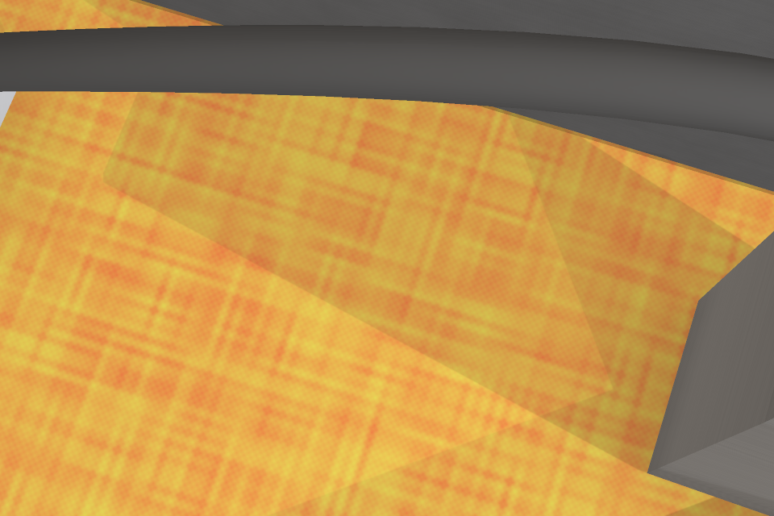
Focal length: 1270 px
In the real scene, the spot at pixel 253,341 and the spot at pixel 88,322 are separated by 2.1 in, point to point.
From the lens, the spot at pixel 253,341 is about 16.1 in away.
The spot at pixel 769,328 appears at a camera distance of 11.7 in.
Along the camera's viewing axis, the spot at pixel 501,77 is 8.9 in out.
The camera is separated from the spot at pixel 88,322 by 16.2 in.
